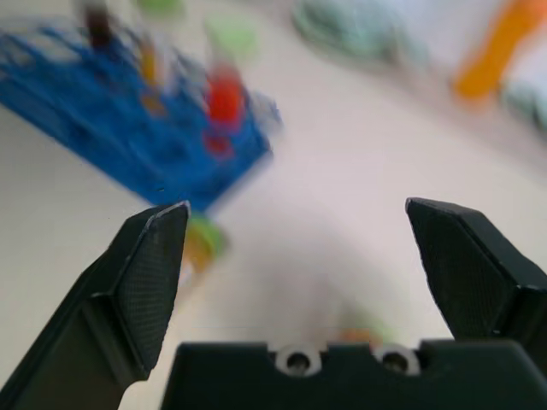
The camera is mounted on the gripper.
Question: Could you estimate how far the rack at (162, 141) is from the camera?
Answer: 0.265 metres

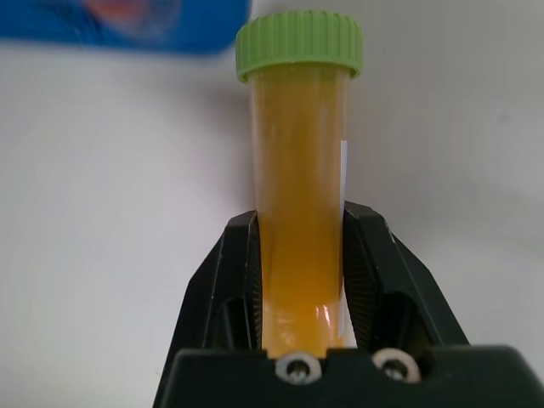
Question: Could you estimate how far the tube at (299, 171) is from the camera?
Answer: 0.083 metres

